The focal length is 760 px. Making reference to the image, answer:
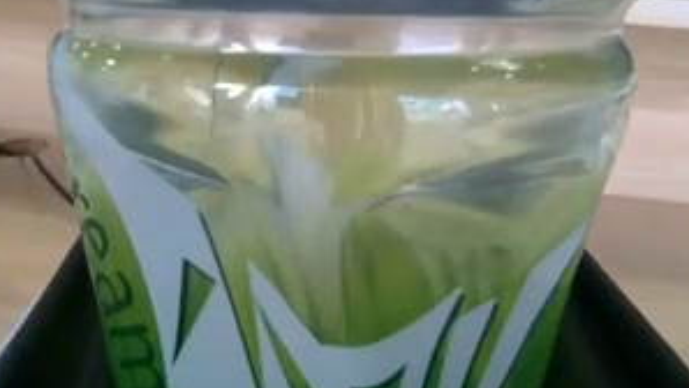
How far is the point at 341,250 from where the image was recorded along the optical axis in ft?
0.245

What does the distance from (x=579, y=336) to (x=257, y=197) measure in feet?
0.152

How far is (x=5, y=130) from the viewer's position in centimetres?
68.7

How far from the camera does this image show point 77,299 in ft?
0.309

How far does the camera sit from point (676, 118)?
60.9cm

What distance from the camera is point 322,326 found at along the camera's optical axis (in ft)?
0.251

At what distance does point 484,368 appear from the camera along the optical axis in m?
0.083

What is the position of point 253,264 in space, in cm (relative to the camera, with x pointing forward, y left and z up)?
(7.5, 0.9, -0.7)

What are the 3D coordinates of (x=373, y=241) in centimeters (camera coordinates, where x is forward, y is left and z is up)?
(7.5, -0.3, -0.5)

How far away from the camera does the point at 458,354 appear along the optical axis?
8.1cm

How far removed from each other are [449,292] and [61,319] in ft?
0.157

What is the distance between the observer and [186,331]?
0.078m

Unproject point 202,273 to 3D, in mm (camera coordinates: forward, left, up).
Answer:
(76, 15, -8)

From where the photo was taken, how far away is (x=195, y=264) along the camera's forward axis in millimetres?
76
